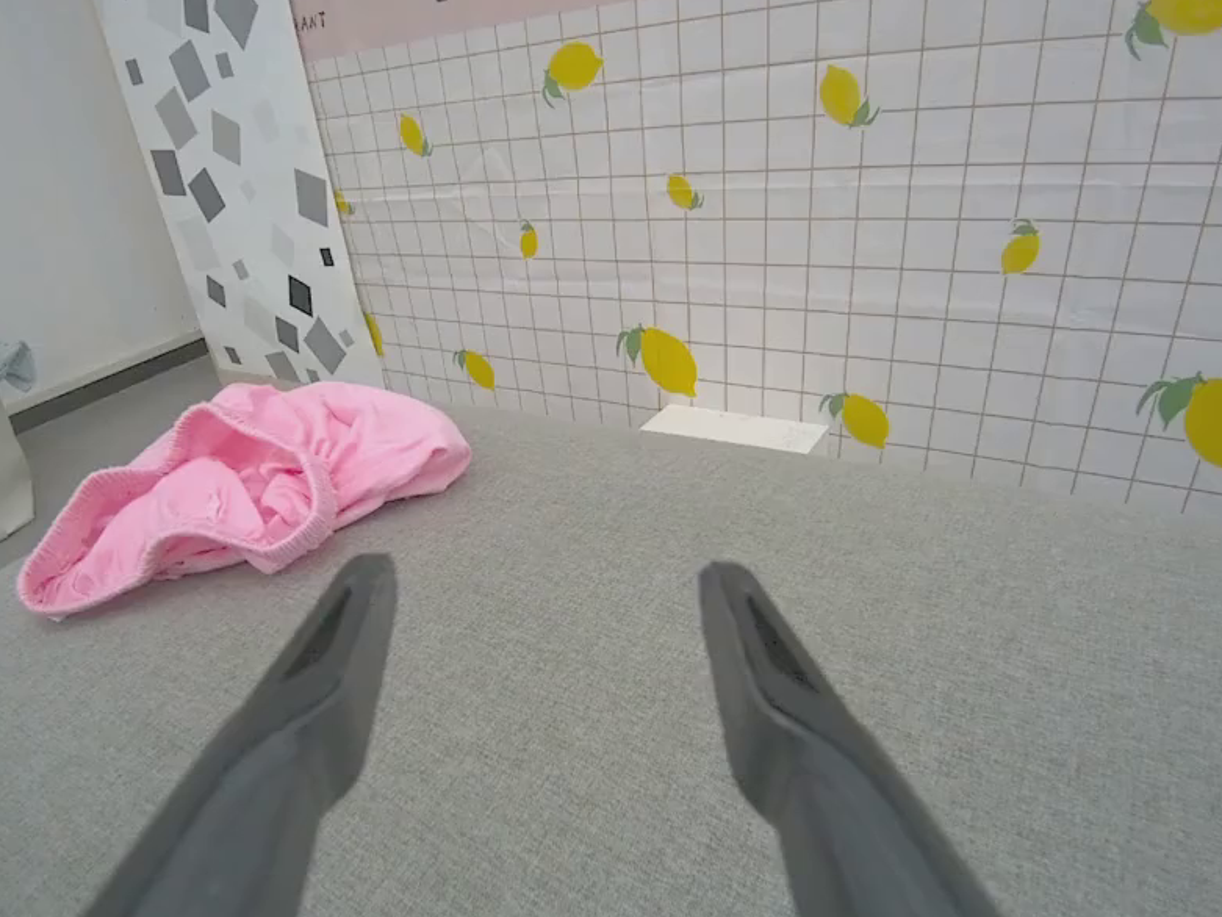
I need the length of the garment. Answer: about 23.2 cm
